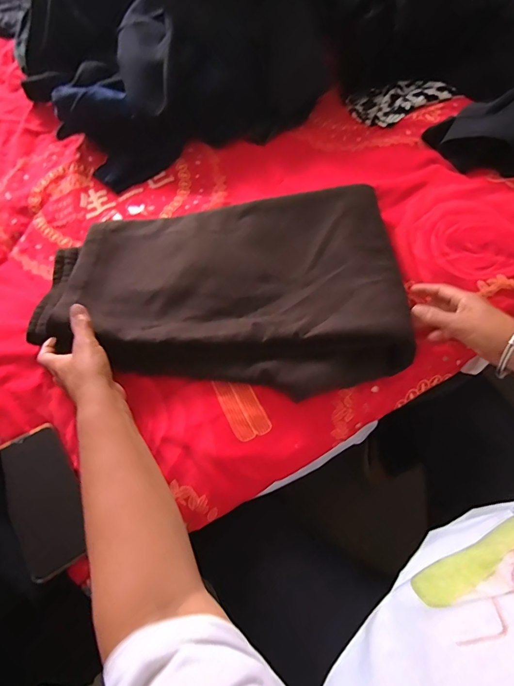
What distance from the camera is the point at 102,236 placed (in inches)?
22.66

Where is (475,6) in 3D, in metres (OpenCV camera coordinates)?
(0.417, -0.640, 0.739)

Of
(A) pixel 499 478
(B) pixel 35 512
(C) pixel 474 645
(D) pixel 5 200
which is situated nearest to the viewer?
(C) pixel 474 645

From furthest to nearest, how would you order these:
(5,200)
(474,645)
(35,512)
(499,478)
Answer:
(5,200) → (499,478) → (35,512) → (474,645)

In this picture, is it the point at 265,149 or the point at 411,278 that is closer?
the point at 411,278

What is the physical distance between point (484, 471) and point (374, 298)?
0.285 m

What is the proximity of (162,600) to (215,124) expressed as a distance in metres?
0.759

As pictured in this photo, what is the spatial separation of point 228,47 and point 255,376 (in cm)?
62.8

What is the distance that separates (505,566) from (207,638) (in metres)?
0.205

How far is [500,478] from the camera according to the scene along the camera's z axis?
0.513m

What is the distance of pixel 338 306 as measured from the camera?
490 mm

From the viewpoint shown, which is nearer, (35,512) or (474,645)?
(474,645)

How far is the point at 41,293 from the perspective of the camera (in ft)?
1.978

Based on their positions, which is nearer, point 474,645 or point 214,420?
point 474,645

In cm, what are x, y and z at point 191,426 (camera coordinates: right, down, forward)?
(-7.8, 10.1, 46.7)

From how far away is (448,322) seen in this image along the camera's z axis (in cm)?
45.3

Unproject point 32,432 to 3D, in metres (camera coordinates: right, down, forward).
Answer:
(-0.277, 0.110, 0.479)

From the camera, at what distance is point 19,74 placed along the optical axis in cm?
82.2

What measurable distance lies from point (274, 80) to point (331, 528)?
2.619 feet

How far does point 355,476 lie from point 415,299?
27.5 centimetres

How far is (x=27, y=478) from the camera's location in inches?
18.72

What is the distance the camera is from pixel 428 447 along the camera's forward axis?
55.8 cm

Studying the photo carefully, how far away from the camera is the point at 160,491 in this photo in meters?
0.359
